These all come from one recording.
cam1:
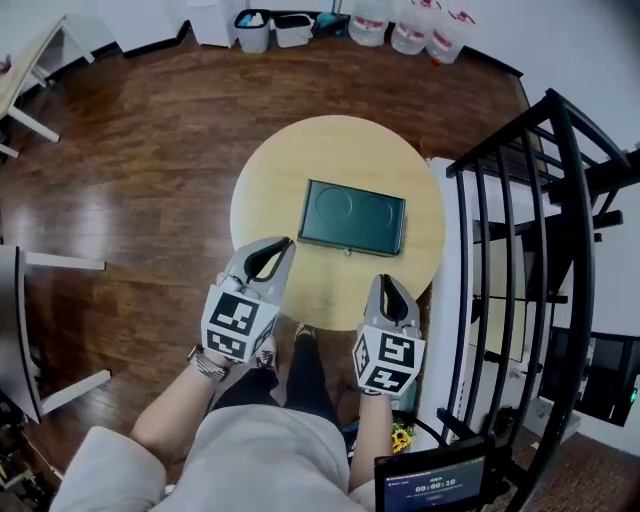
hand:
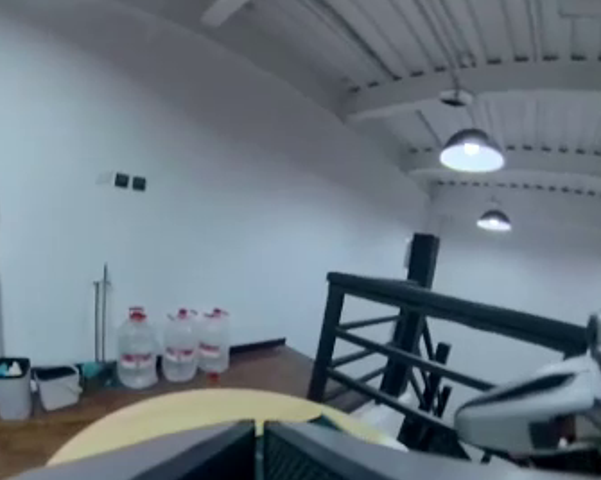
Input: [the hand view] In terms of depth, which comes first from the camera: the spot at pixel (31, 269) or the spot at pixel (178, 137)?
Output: Going with the spot at pixel (31, 269).
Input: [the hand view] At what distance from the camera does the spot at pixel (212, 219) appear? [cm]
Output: 189 centimetres or so.
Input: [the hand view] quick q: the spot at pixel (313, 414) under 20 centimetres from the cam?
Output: no
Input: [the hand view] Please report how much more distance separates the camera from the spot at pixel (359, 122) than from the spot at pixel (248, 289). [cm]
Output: The spot at pixel (359, 122) is farther by 102 centimetres.
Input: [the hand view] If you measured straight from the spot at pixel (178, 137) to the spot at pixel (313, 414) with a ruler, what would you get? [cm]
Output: Best guess: 178 centimetres.
